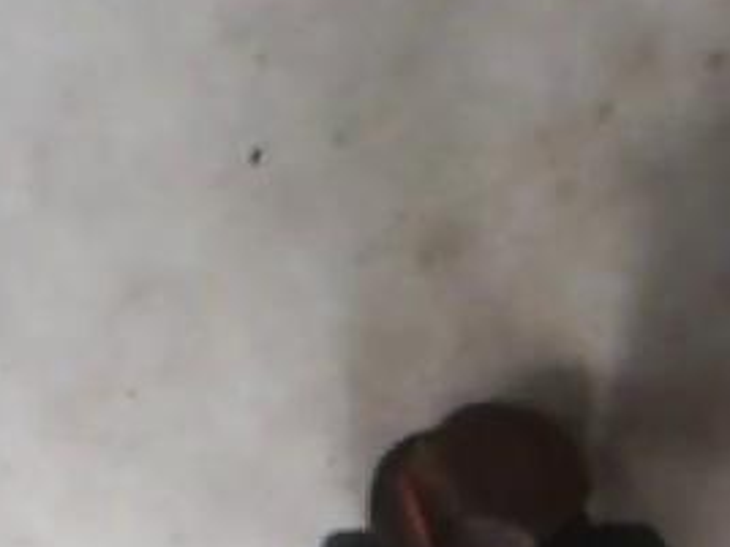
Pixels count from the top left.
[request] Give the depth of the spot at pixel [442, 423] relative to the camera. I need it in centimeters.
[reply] It's about 12 cm away.
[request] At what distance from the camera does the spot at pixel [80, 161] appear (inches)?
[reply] 5 in from the camera.
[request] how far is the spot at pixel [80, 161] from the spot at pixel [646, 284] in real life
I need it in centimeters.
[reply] Just about 6 cm.
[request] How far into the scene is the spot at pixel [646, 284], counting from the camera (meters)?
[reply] About 0.11 m.
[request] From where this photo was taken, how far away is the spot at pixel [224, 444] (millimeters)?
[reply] 143 mm.
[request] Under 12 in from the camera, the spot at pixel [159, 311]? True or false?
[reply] True
